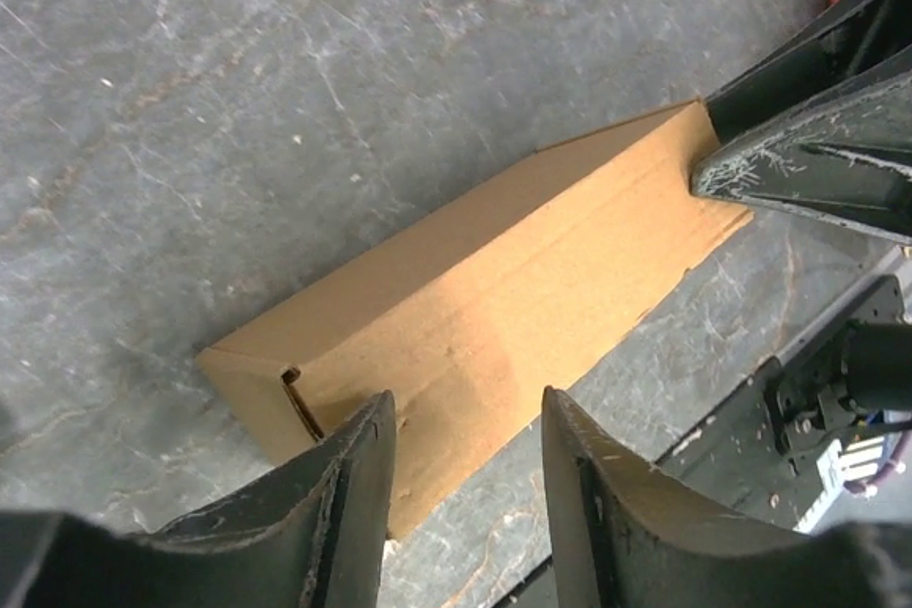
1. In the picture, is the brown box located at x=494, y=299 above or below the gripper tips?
above
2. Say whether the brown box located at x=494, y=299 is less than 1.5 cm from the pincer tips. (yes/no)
no
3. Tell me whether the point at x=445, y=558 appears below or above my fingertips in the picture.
below
